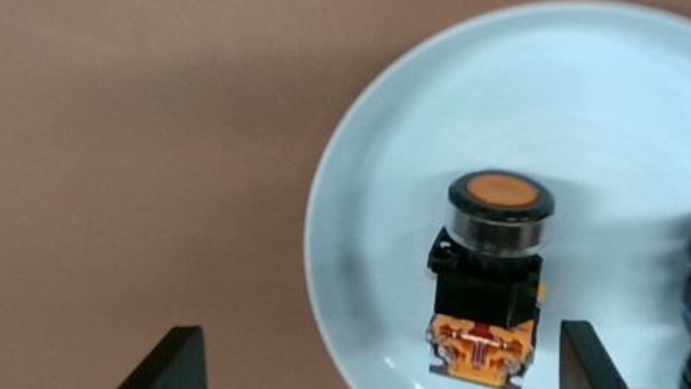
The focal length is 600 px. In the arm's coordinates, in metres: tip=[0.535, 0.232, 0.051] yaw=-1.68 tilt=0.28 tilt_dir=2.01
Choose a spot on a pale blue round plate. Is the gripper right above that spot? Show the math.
Pale blue round plate: at (606, 81)
Where the gripper would land: (436, 240)
Offset right in the image: about 0.058 m
Offset up in the image: about 0.062 m
Image right, in the arm's axes = (cos(yaw), sin(yaw)) = (cos(-1.68), sin(-1.68)) = (-0.109, -0.994)
Image up, in the arm's axes = (-sin(yaw), cos(yaw)) = (0.994, -0.109)
Move = offset right * image right + offset up * image up = 0.058 * (-0.109, -0.994) + 0.062 * (0.994, -0.109) = (0.055, -0.064) m
Target = tip + move = (0.535, 0.232) + (0.055, -0.064) = (0.590, 0.168) m
Length of the move = sqrt(0.055^2 + (-0.064)^2) = 0.084 m
Lined up (within 0.02 m)? 0.084 >= 0.02, so no
